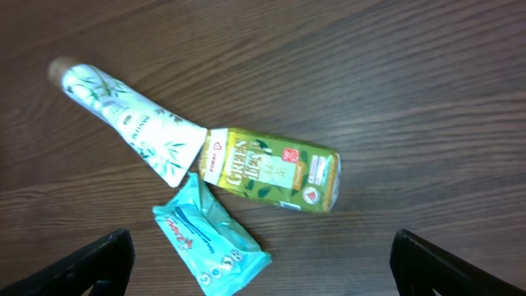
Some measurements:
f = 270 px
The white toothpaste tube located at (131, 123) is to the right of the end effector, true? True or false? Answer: false
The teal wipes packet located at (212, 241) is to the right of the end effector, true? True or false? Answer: false
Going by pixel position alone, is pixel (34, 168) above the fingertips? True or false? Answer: true
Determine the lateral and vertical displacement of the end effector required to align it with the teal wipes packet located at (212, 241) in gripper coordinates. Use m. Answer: 0.049 to the left and 0.125 down
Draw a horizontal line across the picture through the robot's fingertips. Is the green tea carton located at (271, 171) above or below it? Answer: above
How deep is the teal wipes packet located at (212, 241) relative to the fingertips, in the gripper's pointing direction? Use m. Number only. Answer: 0.130
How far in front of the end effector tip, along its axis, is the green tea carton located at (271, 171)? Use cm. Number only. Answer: 14.5
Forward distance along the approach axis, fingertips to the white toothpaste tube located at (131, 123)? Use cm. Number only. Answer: 21.0
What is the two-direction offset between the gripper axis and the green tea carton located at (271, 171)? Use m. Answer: 0.009 to the right and 0.053 down
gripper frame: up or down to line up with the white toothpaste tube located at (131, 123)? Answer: down
